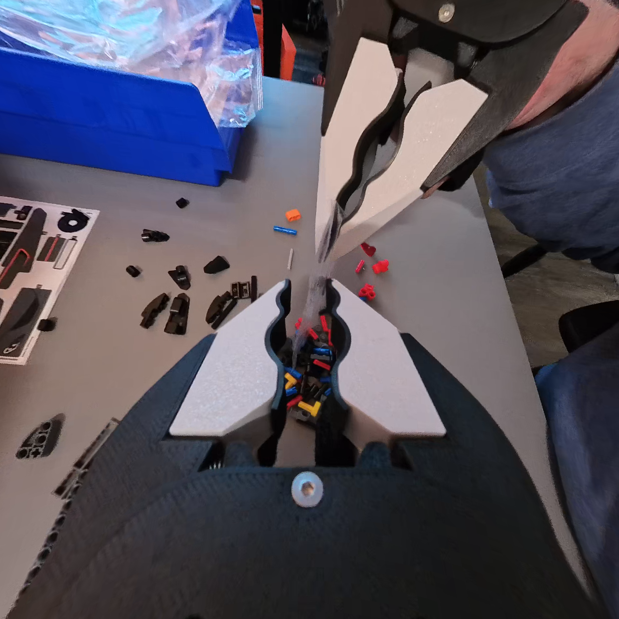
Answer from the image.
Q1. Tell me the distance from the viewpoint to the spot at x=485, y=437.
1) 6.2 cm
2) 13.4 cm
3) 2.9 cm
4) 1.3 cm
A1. 1

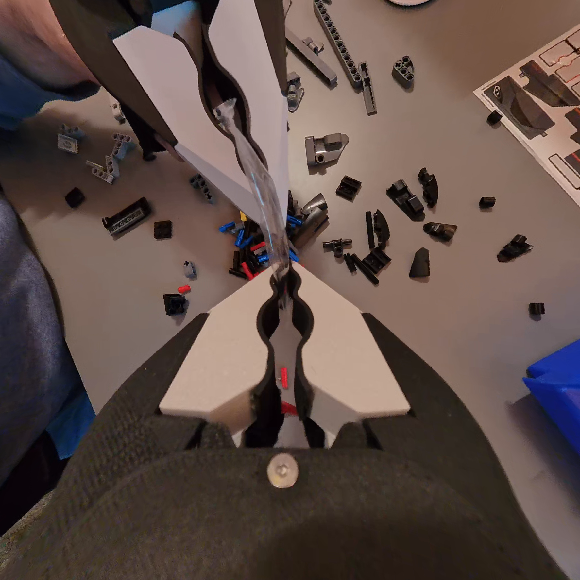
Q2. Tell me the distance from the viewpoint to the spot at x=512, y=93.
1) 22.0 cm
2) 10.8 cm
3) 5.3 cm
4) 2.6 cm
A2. 1

